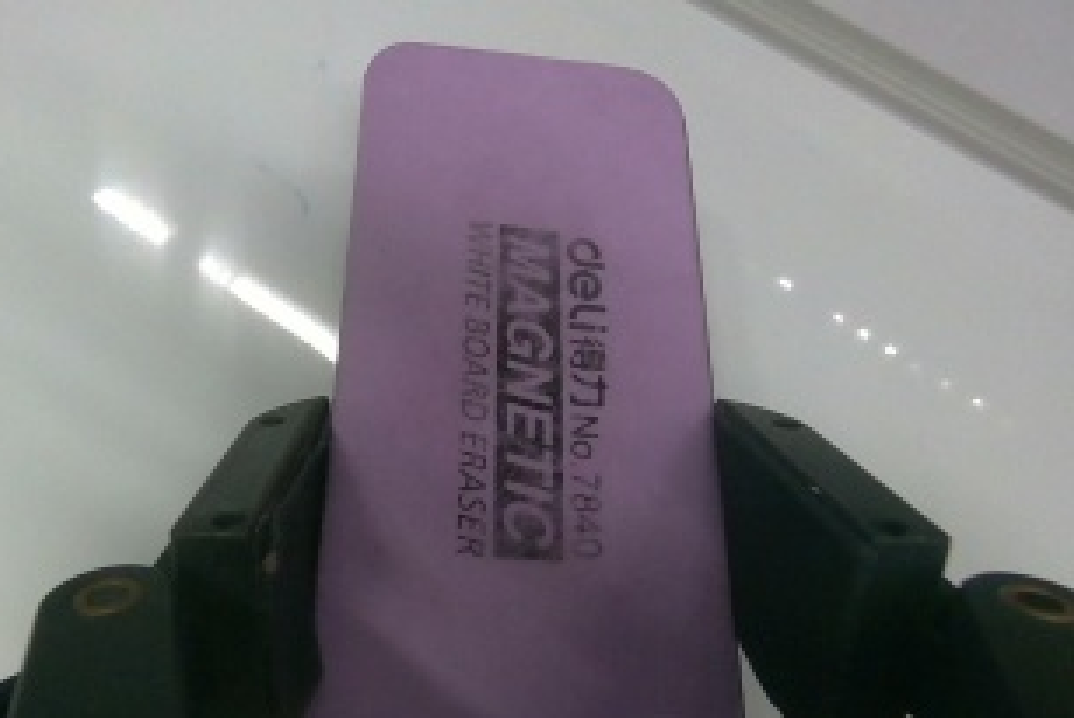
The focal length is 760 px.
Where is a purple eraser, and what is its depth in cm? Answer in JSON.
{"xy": [530, 705], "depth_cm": 7.6}
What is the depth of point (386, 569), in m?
0.079
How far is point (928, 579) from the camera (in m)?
0.063
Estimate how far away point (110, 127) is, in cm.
13.8
